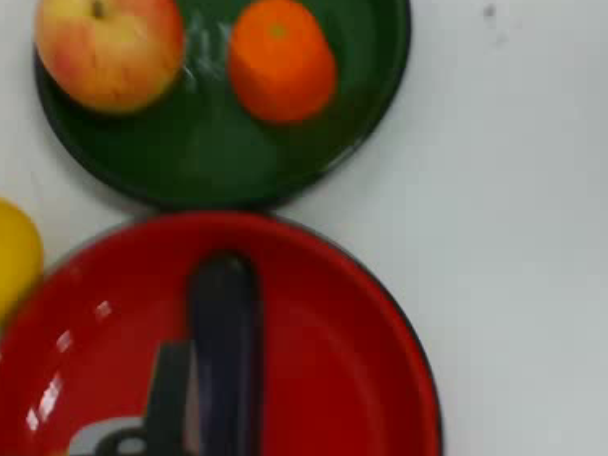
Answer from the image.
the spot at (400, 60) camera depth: 54.6 centimetres
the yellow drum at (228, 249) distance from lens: Yellow drum not visible
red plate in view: Yes
